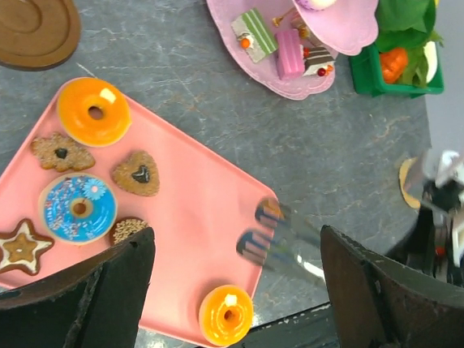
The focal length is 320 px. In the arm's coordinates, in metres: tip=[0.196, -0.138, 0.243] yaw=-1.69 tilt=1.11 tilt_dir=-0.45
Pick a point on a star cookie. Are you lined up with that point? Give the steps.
Star cookie: pixel (17, 246)
Where the gripper would land if lowered straight down: (120, 240)
Gap right in the picture ≈ -0.093 m
Gap up in the picture ≈ -0.006 m
Picture right, in the arm's axes = (cos(yaw), sin(yaw)) = (cos(-1.69), sin(-1.69)) = (-0.119, -0.993)
Picture up, in the arm's axes = (-sin(yaw), cos(yaw)) = (0.993, -0.119)
Move = gap right · picture right + gap up · picture up = -0.093 · (-0.119, -0.993) + (-0.006) · (0.993, -0.119) = (0.005, 0.093) m
Target = tip + move = (0.196, -0.138) + (0.005, 0.093) = (0.201, -0.045) m
Distance to move = √(0.005² + 0.093²) = 0.093 m
Lined up (within 0.02 m)? 0.093 ≥ 0.02, so no
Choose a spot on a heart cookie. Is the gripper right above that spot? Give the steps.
Heart cookie: pixel (137, 173)
Where the gripper would land if lowered straight down: (120, 240)
Gap right in the picture ≈ 0.010 m
Gap up in the picture ≈ 0.073 m
Picture right, in the arm's axes = (cos(yaw), sin(yaw)) = (cos(-1.69), sin(-1.69)) = (-0.119, -0.993)
Picture up, in the arm's axes = (-sin(yaw), cos(yaw)) = (0.993, -0.119)
Move = gap right · picture right + gap up · picture up = 0.010 · (-0.119, -0.993) + 0.073 · (0.993, -0.119) = (0.071, -0.019) m
Target = tip + move = (0.196, -0.138) + (0.071, -0.019) = (0.267, -0.157) m
Distance to move = √(0.071² + (-0.019)²) = 0.073 m
Lined up (within 0.02 m)? 0.073 ≥ 0.02, so no
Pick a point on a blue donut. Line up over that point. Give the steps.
Blue donut: pixel (79, 208)
Where the gripper would land if lowered straight down: (120, 240)
Gap right in the picture ≈ -0.046 m
Gap up in the picture ≈ 0.030 m
Picture right, in the arm's axes = (cos(yaw), sin(yaw)) = (cos(-1.69), sin(-1.69)) = (-0.119, -0.993)
Picture up, in the arm's axes = (-sin(yaw), cos(yaw)) = (0.993, -0.119)
Move = gap right · picture right + gap up · picture up = -0.046 · (-0.119, -0.993) + 0.030 · (0.993, -0.119) = (0.035, 0.042) m
Target = tip + move = (0.196, -0.138) + (0.035, 0.042) = (0.231, -0.096) m
Distance to move = √(0.035² + 0.042²) = 0.055 m
Already lined up (within 0.02 m)? 0.055 ≥ 0.02, so no
